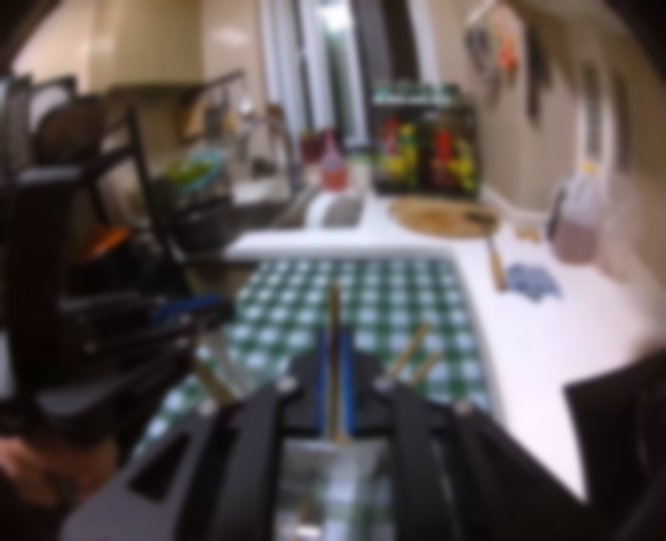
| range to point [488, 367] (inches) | 11.3 |
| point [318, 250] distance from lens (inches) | 24.6 |
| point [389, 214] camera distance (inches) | 29.2 |
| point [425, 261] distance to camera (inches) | 23.1 |
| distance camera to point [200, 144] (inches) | 42.6 |
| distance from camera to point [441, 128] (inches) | 29.8 |
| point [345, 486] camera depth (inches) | 8.5 |
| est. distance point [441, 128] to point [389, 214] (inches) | 16.4 |
